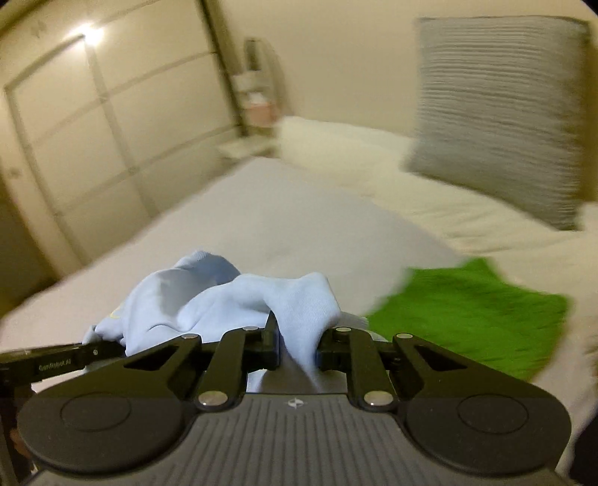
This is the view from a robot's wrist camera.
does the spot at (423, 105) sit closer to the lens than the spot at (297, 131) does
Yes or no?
Yes
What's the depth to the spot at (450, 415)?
4.5 centimeters
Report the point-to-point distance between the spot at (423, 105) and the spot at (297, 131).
66.3 centimeters
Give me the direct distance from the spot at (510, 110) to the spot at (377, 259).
38.2 centimeters
